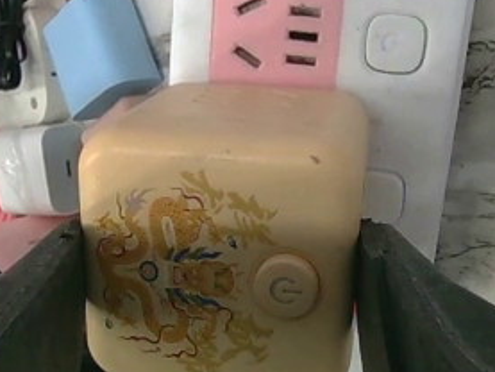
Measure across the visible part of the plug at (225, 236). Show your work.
Actual size ≈ 5.4 cm
Opposite edges: (81, 224), (355, 248)
Size in pixels = √((355 - 81)² + (248 - 224)²) = 275 px
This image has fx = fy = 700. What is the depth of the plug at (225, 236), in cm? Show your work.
Distance = focal length · actual size / size in pixels = 700 · 5.4 / 275 = 13.7 cm
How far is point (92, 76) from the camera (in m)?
0.28
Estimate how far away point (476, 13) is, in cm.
20.0
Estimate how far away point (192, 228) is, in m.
0.13
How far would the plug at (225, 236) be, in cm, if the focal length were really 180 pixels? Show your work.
Distance = focal length · actual size / size in pixels = 180 · 5.4 / 275 = 3.5 cm
